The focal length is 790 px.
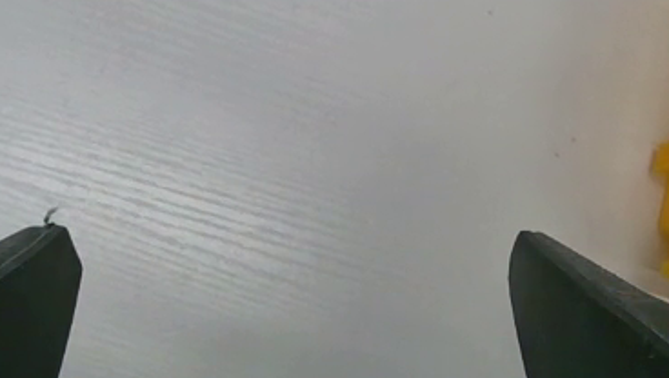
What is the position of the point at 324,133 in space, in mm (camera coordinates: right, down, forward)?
(-5, -23, 332)

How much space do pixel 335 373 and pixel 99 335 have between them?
0.306 feet

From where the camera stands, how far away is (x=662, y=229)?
35.9 cm

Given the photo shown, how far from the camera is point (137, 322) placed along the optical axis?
0.993 ft

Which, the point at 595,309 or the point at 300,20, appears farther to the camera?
the point at 300,20

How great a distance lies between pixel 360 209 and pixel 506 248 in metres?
0.07

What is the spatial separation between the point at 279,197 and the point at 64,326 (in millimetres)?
182

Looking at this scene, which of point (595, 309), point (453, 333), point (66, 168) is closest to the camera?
point (595, 309)

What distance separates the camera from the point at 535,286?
5.22 inches

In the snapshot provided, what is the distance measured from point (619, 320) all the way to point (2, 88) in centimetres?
26.9

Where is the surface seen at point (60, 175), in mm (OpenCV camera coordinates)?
(-107, -5, 304)

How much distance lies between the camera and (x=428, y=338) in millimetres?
329

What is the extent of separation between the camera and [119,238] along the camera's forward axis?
1.002ft

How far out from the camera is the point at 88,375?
0.30 metres

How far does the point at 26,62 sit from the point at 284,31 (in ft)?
0.35

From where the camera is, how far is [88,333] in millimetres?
298

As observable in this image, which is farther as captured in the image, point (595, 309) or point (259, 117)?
point (259, 117)

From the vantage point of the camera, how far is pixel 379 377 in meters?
0.32

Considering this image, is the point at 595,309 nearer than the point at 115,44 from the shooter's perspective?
Yes

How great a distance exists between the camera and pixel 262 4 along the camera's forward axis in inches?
13.13

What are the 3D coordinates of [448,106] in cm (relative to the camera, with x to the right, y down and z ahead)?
(5.0, -3.7, 34.7)

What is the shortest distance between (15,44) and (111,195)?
0.234 feet

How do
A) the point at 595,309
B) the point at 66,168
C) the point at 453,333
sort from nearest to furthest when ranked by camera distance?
the point at 595,309, the point at 66,168, the point at 453,333
